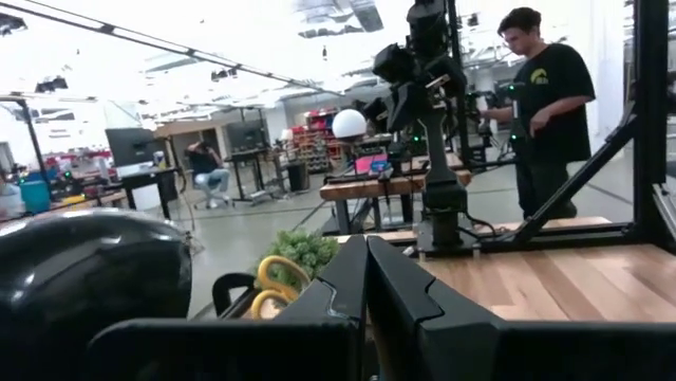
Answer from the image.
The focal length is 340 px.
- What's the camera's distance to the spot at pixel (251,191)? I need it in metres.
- 5.348 metres
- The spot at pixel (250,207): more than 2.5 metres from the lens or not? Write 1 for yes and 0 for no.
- 1
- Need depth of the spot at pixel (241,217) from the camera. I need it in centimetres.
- 496.7 centimetres
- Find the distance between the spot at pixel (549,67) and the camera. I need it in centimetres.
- 189.8 centimetres
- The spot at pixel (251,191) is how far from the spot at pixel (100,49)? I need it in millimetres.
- 2770 millimetres
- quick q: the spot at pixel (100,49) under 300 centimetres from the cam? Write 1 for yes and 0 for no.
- 0
